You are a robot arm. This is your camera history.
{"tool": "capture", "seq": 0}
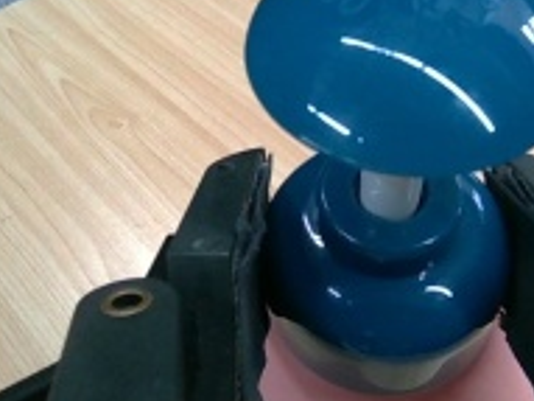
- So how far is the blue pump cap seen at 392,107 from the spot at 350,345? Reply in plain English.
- A string stretched from the blue pump cap seen at 392,107 to the spot at 350,345 would measure 3.7 cm.
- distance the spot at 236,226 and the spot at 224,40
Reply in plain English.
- The real-world distance between the spot at 236,226 and the spot at 224,40 is approximately 40.0 cm.
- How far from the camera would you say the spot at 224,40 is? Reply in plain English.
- From the viewpoint of this photo, the spot at 224,40 is 45.8 cm away.
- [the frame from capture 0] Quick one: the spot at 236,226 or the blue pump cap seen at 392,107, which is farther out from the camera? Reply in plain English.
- Of the blue pump cap seen at 392,107 and the spot at 236,226, the more distant from the viewpoint is the spot at 236,226.
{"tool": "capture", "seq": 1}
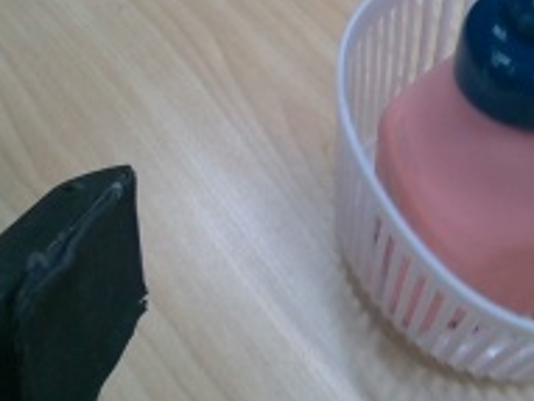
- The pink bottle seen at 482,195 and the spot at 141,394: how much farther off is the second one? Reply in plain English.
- Taking the pink bottle seen at 482,195 as the reference, the spot at 141,394 is farther away by 7.9 cm.
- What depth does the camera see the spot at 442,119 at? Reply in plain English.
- From the viewpoint of this photo, the spot at 442,119 is 16.2 cm away.
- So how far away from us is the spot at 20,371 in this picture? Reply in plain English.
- The distance between the lens and the spot at 20,371 is 6.7 cm.
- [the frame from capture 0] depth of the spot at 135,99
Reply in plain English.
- The spot at 135,99 is at a depth of 42.6 cm.
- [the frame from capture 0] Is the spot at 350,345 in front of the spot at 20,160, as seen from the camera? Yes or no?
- yes
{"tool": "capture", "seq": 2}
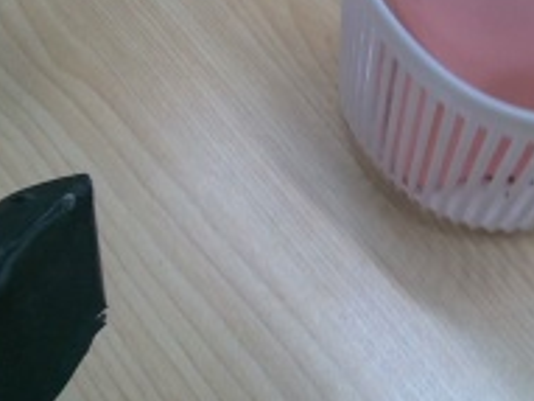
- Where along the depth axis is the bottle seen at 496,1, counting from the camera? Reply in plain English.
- The distance between the lens and the bottle seen at 496,1 is 16.7 cm.
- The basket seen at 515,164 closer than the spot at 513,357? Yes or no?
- yes
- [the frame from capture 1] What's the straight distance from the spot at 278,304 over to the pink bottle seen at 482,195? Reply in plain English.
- Taking depth into account, the spot at 278,304 and the pink bottle seen at 482,195 are 11.4 cm apart.
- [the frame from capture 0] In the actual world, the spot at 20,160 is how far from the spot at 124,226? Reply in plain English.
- The spot at 124,226 lies at a distance from the spot at 20,160 of about 8.8 cm.
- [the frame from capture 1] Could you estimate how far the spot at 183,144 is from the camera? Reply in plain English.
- The estimated depth of the spot at 183,144 from the camera is 29.7 cm.
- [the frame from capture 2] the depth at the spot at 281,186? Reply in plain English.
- Measured from the camera, the spot at 281,186 is 25.8 cm away.
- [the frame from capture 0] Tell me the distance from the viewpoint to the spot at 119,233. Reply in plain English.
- The spot at 119,233 sits 36.4 cm from the camera.
